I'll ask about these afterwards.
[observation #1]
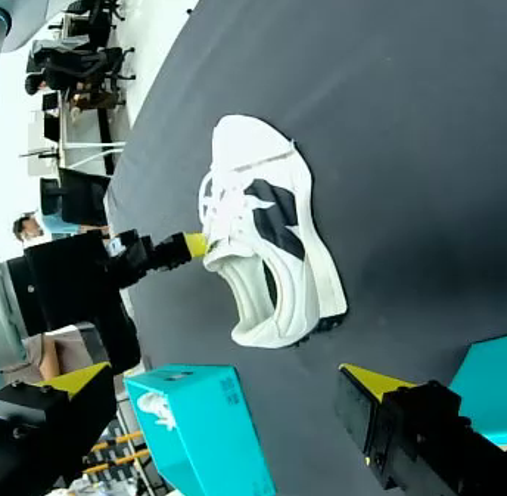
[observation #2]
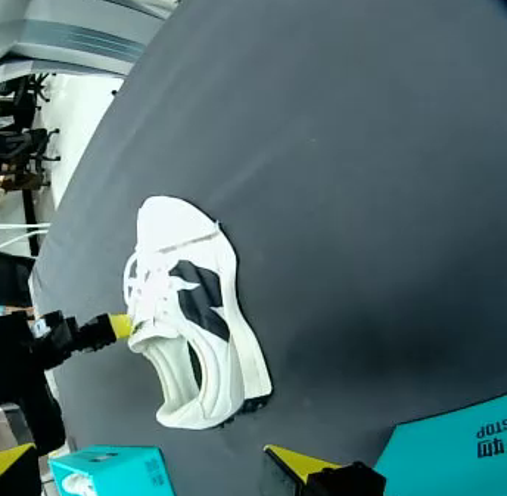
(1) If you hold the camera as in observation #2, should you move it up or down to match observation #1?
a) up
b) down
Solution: b)
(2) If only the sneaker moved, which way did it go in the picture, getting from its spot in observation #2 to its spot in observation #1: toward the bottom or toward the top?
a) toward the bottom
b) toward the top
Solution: b)
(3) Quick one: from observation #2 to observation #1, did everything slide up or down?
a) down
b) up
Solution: b)
